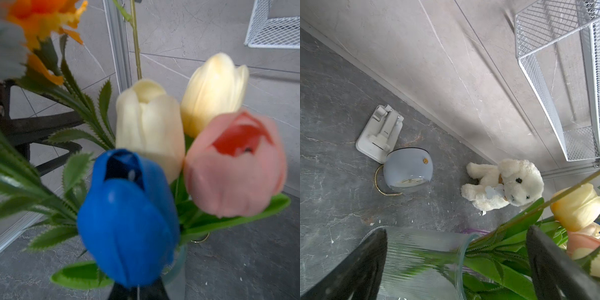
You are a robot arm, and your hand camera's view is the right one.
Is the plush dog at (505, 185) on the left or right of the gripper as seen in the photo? Looks like right.
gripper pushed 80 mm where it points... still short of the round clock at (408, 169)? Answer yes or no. Yes.
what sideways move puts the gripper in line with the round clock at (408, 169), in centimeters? From here, 8 cm to the left.
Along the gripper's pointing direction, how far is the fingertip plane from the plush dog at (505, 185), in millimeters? Still 303 mm.
